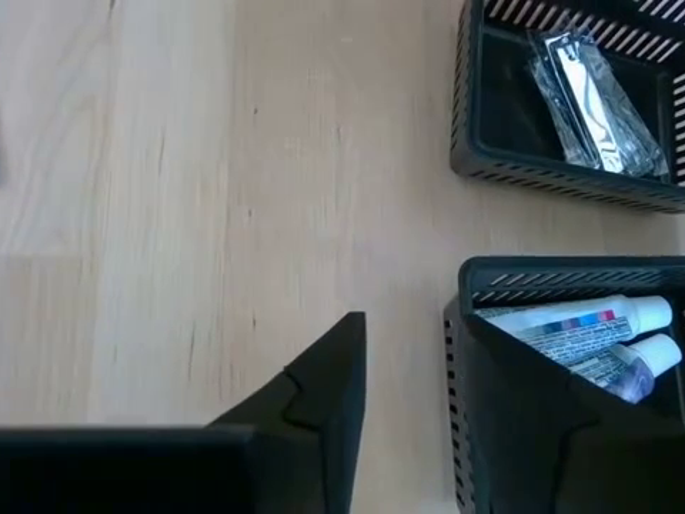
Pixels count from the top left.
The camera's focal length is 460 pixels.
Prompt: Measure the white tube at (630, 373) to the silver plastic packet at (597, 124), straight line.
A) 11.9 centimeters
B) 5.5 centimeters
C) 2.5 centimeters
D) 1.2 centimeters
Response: A

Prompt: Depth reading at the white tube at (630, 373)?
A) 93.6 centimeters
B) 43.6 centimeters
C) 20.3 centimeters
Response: C

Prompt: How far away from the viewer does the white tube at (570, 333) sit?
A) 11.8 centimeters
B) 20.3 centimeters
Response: B

